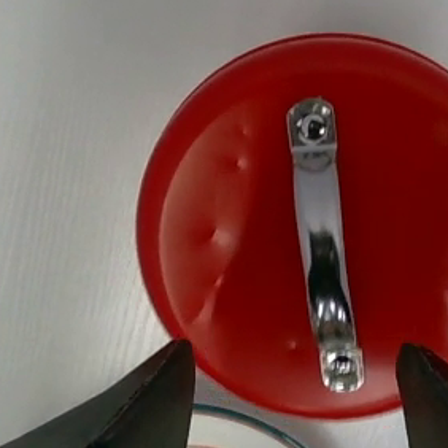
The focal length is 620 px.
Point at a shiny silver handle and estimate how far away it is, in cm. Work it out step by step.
Location: (312, 118)
Opposite edges: (307, 99), (341, 391)
Size in the image = sqrt((341 - 307)**2 + (391 - 99)**2) = 294 px
True size ~ 7.7 cm
Depth = focal length * true size / size in the image = 620 * 7.7 / 294 = 16.2 cm
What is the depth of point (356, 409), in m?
0.18
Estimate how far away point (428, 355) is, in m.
0.13
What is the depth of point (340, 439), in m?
0.35
